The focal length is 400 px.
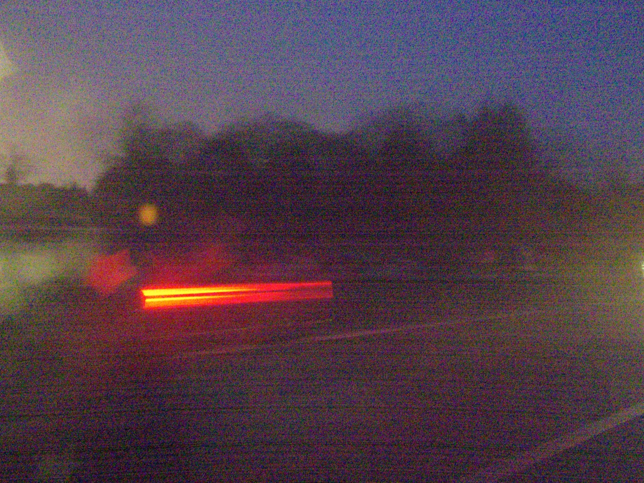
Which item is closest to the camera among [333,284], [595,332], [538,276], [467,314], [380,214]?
[333,284]

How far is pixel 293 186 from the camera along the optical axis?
25120 millimetres

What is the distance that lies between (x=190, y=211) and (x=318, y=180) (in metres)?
8.48

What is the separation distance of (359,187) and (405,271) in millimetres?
8423

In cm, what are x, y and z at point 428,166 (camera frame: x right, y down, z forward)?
(751, -509, 2817)

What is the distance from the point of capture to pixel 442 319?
8.12 metres

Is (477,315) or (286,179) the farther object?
(286,179)

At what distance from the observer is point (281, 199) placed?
24.2 meters

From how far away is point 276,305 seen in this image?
3.63 m

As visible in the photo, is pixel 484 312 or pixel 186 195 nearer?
pixel 484 312

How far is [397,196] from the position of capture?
81.7ft

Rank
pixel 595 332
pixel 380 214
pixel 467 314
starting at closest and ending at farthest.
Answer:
pixel 595 332 < pixel 467 314 < pixel 380 214

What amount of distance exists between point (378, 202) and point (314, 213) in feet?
14.2

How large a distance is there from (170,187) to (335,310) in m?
27.1

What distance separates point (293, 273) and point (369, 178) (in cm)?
2216

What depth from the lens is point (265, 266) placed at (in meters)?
3.76

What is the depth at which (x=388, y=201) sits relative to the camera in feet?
80.9

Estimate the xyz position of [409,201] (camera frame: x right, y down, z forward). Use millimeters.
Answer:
(5336, -2318, 24222)

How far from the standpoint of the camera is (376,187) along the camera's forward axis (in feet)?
85.1

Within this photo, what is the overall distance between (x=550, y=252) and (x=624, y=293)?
45.6 ft

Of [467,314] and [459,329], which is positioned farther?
[467,314]

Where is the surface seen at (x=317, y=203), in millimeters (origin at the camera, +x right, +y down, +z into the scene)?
(-277, -2196, 23966)

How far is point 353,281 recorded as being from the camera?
4144mm
